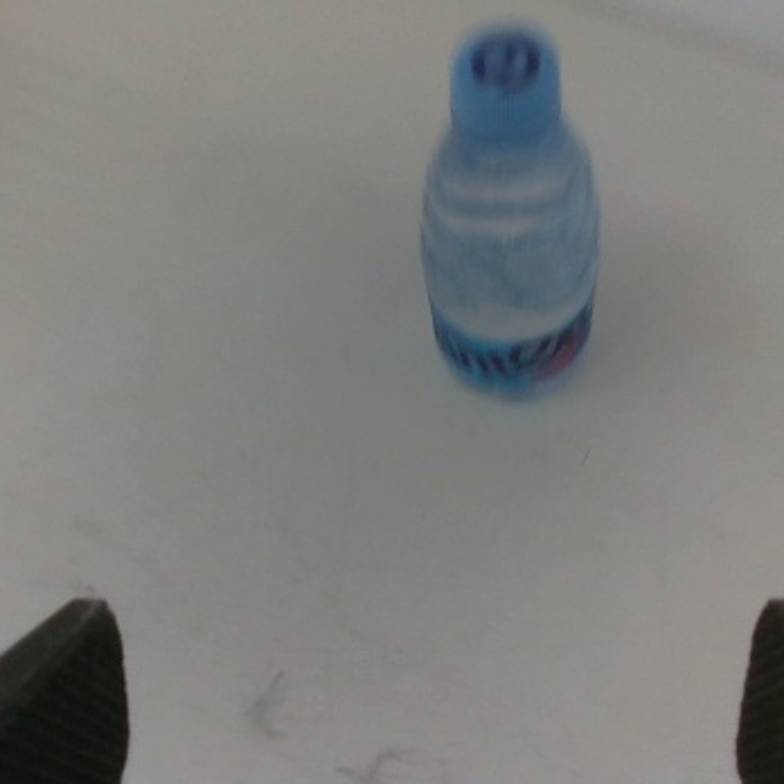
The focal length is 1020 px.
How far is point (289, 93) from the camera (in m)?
0.511
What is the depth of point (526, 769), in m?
0.369
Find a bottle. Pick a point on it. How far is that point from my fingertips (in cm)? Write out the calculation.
Where the fingertips would meet: at (426, 685), depth ≈ 11.9 cm
Bottle: at (510, 203), depth ≈ 33.2 cm
Forward = object depth - fingertip depth = 33.2 - 11.9 = 21.3 cm
Right of the fingertips ≈ 4.0 cm
Down from the fingertips ≈ -10.0 cm
Straight-line distance = sqrt(forward^2 + right^2 + down^2) = sqrt(21.3^2 + 4.0^2 + (-10.0)^2) = 23.9 cm
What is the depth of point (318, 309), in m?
0.458
